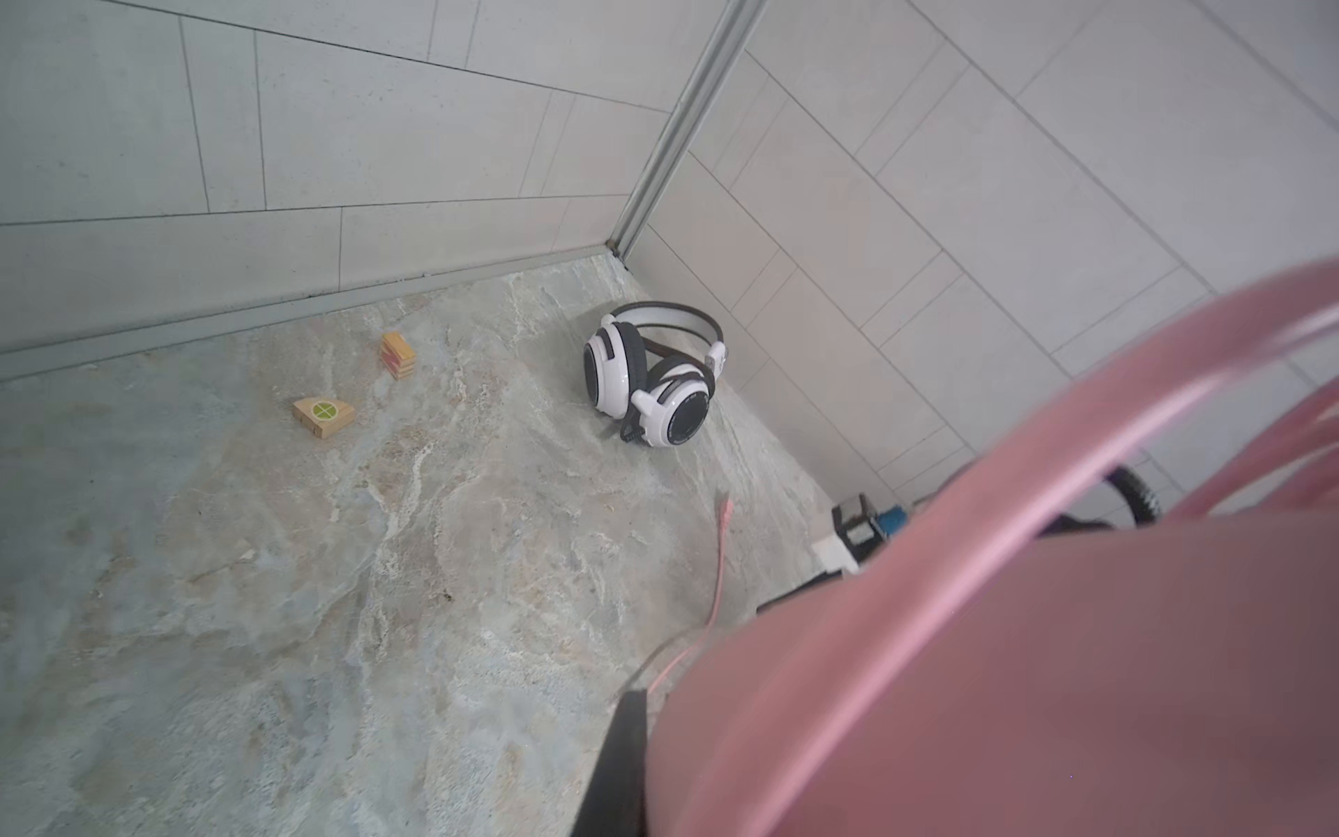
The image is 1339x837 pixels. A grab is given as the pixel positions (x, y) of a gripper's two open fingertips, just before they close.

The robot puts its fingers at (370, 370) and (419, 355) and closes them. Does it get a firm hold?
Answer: Yes

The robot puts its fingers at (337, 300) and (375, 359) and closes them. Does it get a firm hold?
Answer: No

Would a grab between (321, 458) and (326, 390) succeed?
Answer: Yes

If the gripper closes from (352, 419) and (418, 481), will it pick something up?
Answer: No

